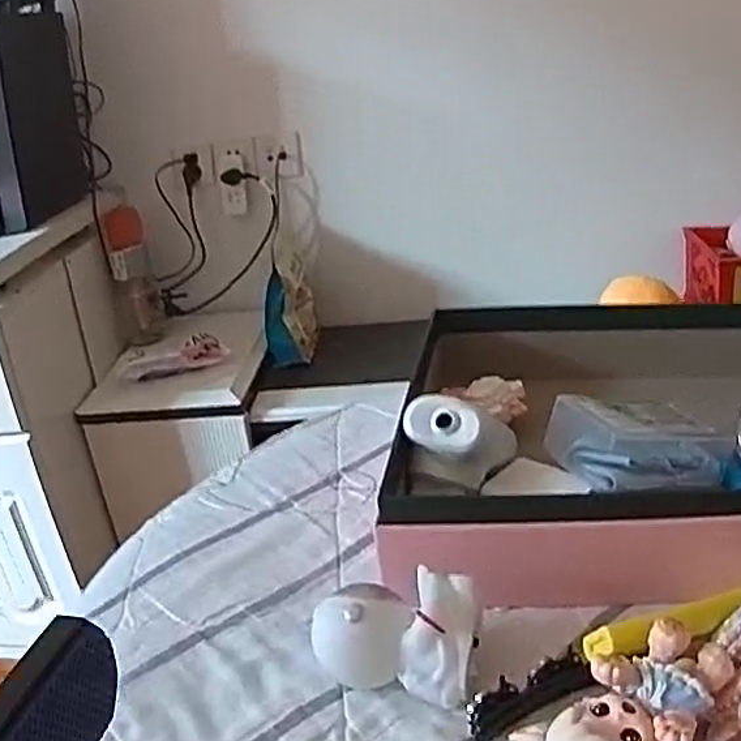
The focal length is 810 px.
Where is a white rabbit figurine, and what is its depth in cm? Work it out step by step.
Pixel: (369, 635)
Edge pixels: (313, 613), (474, 645)
Size in pixels = sqrt((474 - 313)**2 + (645 - 613)**2) = 164 px
Real size ~ 6.5 cm
Depth = focal length * real size / size in pixels = 810 * 6.5 / 164 = 32.1 cm
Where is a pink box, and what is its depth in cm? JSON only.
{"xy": [573, 547], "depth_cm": 34.5}
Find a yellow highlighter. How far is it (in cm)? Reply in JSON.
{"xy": [624, 635], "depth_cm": 29.0}
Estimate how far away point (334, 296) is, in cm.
158.4
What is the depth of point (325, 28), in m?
1.372
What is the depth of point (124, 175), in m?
1.469
